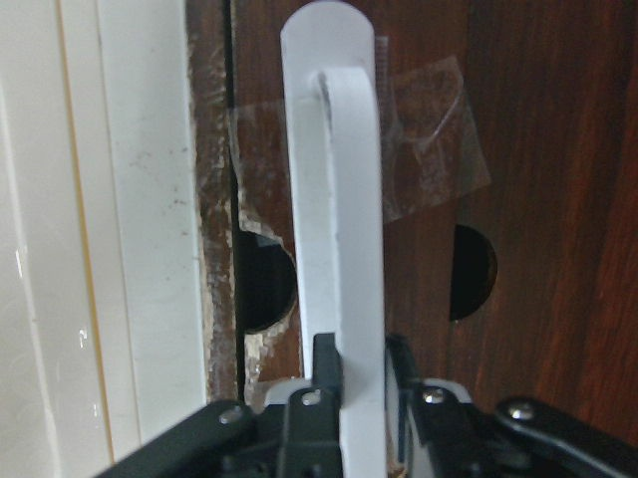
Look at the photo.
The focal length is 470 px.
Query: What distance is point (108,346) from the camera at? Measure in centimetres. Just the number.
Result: 17.4
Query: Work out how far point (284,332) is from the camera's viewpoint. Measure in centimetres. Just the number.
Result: 17.2
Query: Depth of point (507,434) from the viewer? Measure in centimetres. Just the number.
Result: 10.2
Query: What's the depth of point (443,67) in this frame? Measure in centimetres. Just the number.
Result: 15.8
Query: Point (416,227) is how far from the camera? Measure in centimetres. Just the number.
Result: 17.0
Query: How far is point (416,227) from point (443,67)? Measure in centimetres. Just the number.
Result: 5.6
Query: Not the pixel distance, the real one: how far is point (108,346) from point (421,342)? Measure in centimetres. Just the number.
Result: 11.9
